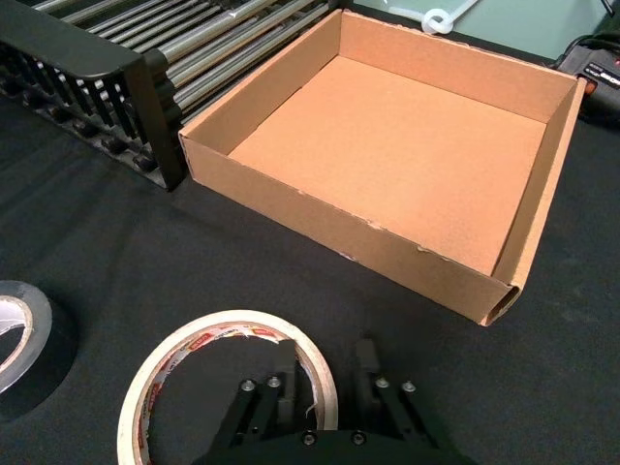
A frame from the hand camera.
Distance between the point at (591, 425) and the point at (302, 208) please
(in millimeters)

166

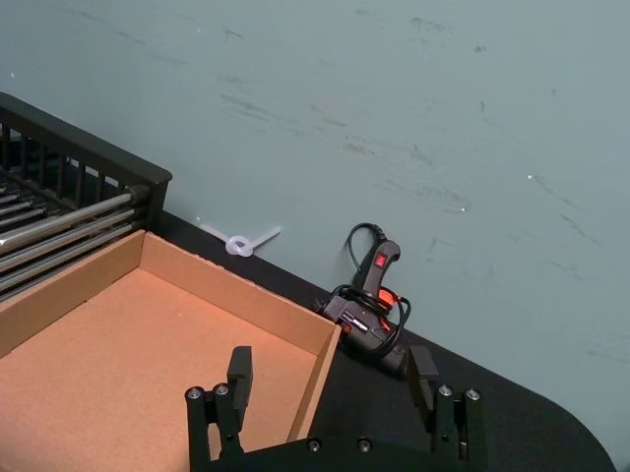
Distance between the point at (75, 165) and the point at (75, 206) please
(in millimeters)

57

